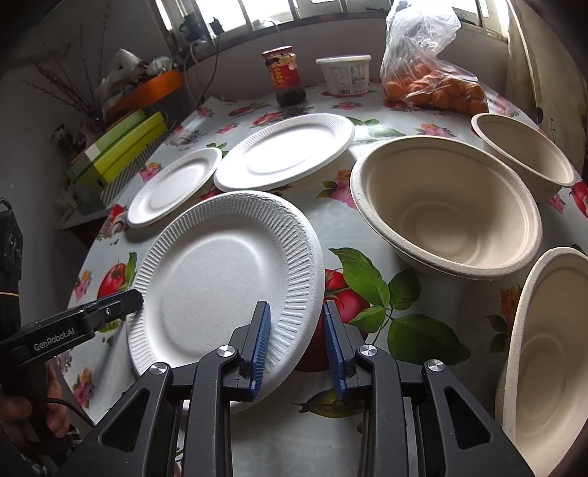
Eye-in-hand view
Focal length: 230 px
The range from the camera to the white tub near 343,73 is 341 millimetres.
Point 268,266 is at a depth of 150 millimetres.
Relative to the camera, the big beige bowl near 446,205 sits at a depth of 152 millimetres.
